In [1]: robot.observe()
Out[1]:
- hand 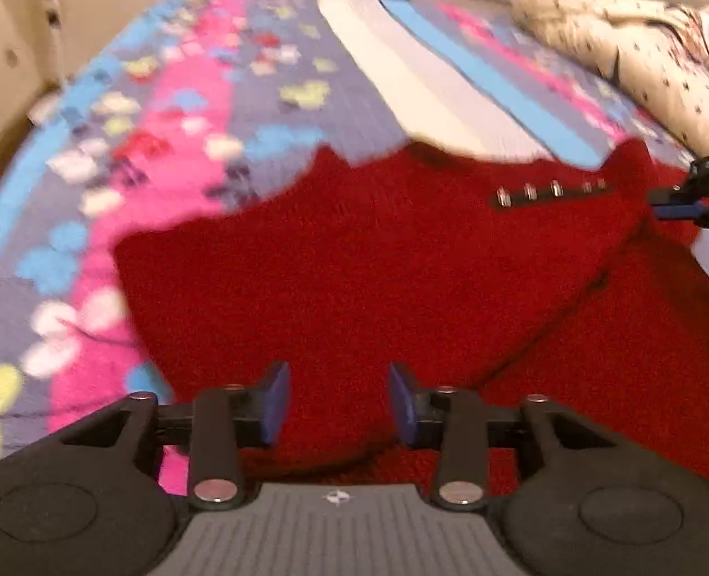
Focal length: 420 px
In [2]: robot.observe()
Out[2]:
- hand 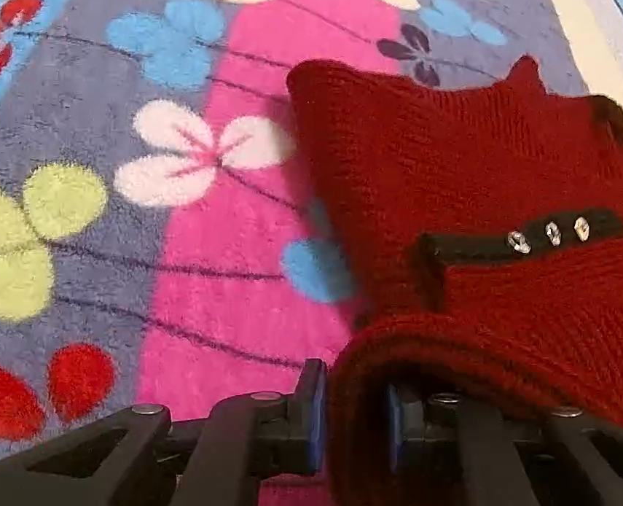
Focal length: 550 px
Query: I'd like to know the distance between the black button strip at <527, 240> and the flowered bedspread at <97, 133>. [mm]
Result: Roughly 196 mm
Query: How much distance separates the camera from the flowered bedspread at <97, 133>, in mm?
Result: Roughly 218 mm
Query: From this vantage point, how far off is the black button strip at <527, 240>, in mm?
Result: Roughly 233 mm
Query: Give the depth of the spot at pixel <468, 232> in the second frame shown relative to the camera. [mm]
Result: Roughly 228 mm
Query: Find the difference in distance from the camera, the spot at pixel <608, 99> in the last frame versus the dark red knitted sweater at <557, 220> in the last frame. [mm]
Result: Roughly 120 mm
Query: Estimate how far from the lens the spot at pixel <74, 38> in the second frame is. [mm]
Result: Roughly 239 mm
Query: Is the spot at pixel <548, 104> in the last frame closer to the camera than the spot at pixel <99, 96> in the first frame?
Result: Yes
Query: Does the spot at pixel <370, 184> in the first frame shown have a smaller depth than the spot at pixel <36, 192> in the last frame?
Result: No
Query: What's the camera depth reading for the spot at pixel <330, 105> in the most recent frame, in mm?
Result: Roughly 236 mm
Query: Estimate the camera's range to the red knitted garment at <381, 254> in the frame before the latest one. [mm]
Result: Roughly 273 mm
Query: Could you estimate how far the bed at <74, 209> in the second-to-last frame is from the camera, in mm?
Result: Roughly 299 mm
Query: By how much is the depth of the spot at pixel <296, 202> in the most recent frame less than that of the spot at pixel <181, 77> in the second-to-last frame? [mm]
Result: 285 mm
